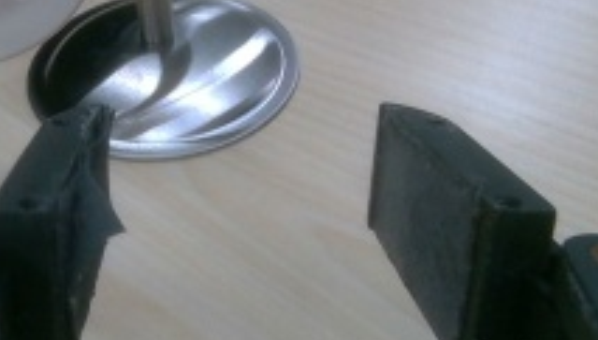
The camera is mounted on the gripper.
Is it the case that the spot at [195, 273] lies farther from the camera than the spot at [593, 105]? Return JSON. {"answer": false}
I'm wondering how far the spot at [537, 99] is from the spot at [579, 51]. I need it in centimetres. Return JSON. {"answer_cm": 5.1}
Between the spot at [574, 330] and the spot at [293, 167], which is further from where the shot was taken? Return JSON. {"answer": "spot at [293, 167]"}
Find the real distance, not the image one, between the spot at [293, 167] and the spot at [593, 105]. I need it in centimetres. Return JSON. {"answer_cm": 15.0}
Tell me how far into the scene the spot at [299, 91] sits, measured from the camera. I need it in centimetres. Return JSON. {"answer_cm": 31.5}
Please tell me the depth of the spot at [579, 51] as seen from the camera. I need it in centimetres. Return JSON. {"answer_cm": 34.8}
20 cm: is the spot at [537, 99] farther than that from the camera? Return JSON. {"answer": true}
